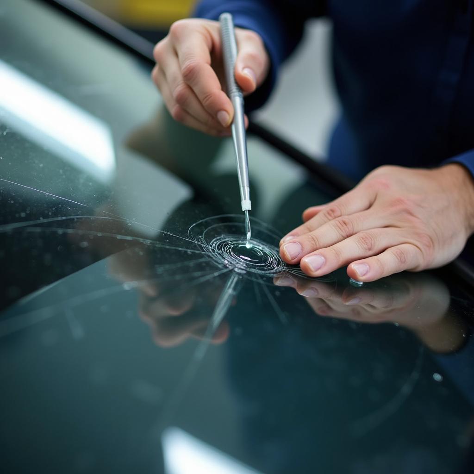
Depth comparison of the spot at pixel <363, 401> and the resin applicator tool at <238, 114>: the farther is the resin applicator tool at <238, 114>.
Of the spot at pixel <412, 399> and the spot at pixel <14, 185>, the one in front from the camera's view is the spot at pixel <412, 399>.
Relative to the camera, the spot at pixel <463, 335> sits at a depth of 41 centimetres.
Going straight from the spot at pixel <463, 335> to the resin applicator tool at <238, 114> covers 21 centimetres.
